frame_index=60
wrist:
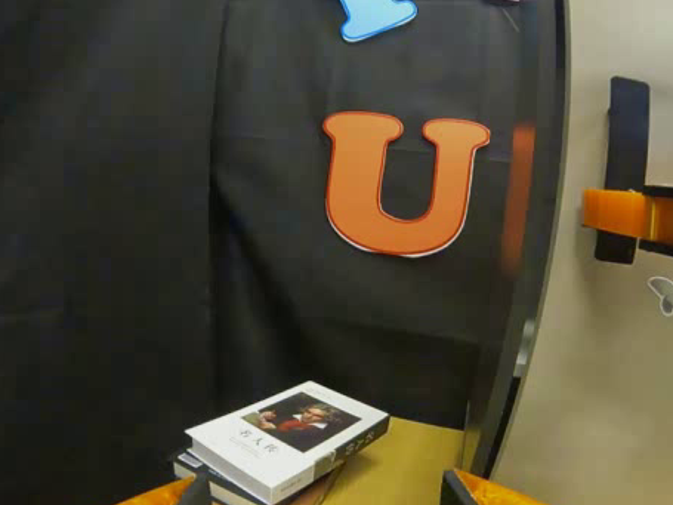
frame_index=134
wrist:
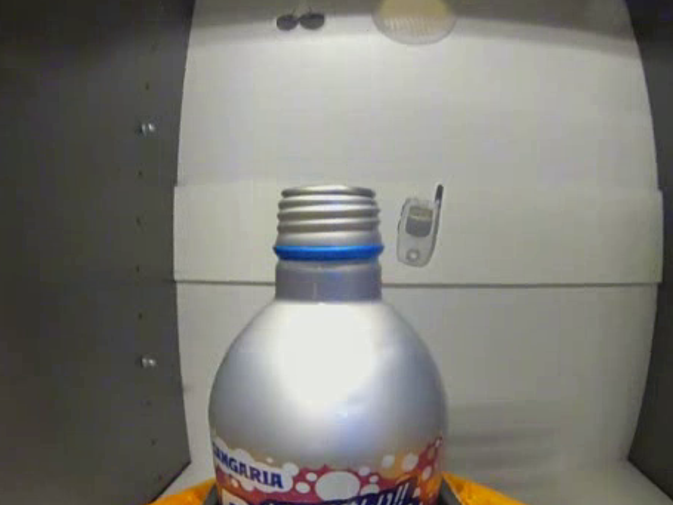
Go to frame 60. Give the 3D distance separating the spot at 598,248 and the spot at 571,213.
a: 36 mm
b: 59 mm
a: 36 mm
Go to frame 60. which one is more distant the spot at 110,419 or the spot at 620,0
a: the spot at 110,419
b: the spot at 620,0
a: the spot at 110,419
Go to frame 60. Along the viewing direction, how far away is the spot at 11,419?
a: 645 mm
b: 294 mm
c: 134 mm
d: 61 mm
a: 645 mm
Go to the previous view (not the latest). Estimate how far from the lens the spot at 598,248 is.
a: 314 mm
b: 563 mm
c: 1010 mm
a: 314 mm
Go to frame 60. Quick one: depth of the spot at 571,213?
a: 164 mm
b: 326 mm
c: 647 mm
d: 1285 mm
b: 326 mm
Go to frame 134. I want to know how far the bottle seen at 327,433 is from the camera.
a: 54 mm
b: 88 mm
b: 88 mm
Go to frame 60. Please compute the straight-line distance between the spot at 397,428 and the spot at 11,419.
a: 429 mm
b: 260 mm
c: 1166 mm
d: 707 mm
d: 707 mm
